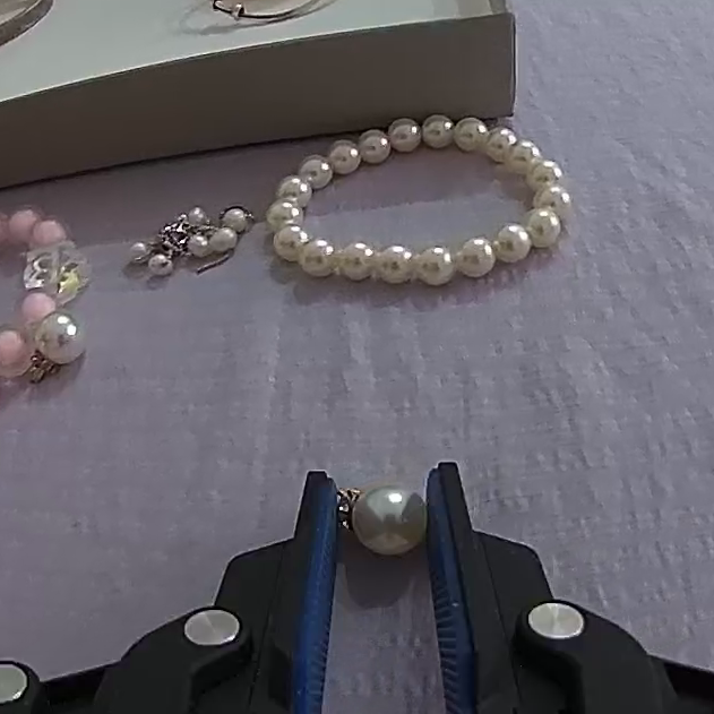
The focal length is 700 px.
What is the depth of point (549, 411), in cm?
13.8
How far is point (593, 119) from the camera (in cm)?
19.8
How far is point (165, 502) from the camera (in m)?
0.14
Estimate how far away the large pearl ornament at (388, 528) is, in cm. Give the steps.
Physical size ≈ 1.3 cm
Edges: (388, 484), (388, 556)
Size in the image = 556 - 484 = 72 px
Depth = focal length · physical size / size in the image = 700 · 1.3 / 72 = 12.6 cm
